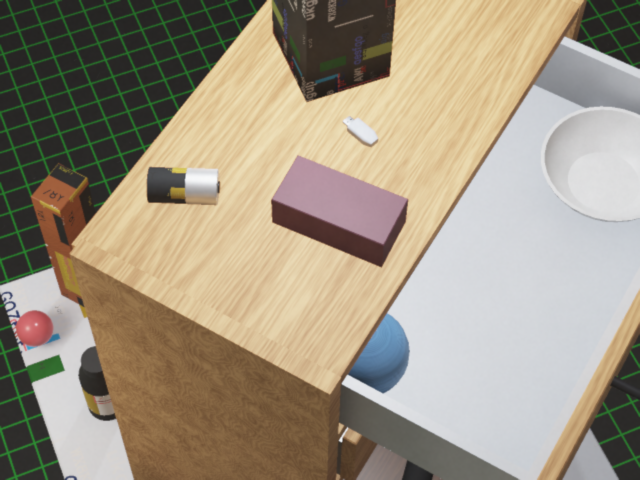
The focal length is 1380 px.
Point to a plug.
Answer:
[361, 131]

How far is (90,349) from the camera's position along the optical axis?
1.391 metres

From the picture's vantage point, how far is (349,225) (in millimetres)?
955

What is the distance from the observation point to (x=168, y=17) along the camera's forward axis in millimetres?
2694

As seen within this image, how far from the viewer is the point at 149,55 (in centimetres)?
264.4

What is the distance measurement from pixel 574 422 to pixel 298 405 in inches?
7.49

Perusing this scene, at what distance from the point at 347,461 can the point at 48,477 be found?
123.6 cm

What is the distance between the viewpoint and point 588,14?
270.7 centimetres

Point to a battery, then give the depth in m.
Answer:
[183,186], 0.980 m

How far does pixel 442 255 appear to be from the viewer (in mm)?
1091

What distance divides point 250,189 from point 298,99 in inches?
3.51

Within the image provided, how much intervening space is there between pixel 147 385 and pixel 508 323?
11.46 inches

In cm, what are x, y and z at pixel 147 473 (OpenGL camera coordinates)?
(-16.2, -22.0, -130.0)

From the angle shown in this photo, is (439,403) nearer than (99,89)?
Yes

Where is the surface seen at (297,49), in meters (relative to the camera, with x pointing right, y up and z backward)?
(-0.017, 0.141, -1.021)

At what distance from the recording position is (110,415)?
4.763ft

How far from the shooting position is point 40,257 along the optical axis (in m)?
2.408

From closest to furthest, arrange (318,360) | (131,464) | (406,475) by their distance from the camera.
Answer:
(318,360), (406,475), (131,464)

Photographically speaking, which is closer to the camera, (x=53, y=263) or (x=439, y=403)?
(x=439, y=403)
